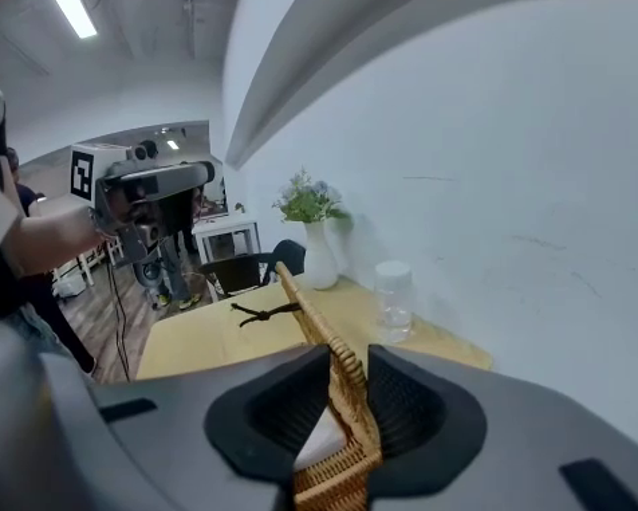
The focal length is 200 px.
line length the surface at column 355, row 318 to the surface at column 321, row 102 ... 0.649 meters
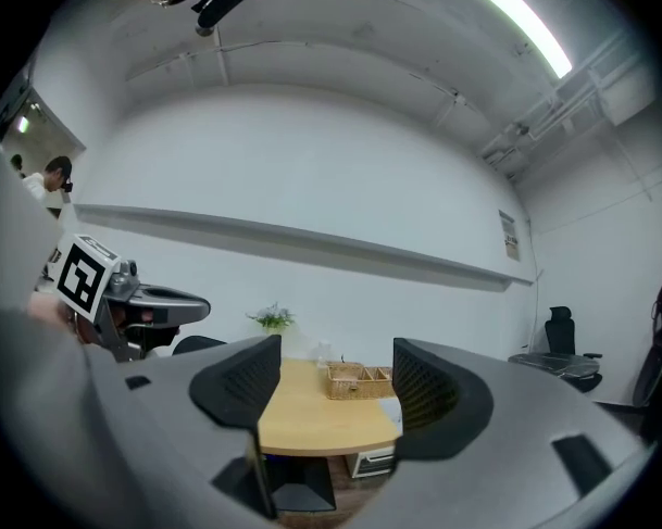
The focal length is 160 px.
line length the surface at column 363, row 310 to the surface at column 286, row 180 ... 0.932 meters
